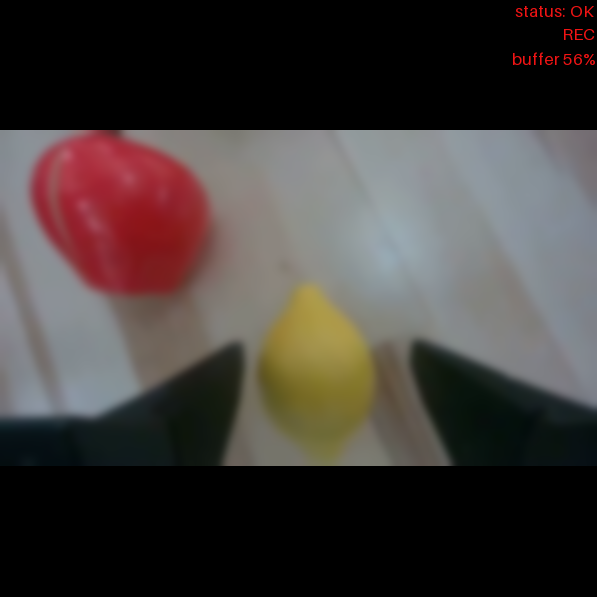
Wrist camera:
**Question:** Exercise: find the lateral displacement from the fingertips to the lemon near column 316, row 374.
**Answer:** Left by 0.005m

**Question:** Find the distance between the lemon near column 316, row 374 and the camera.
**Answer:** 0.099m

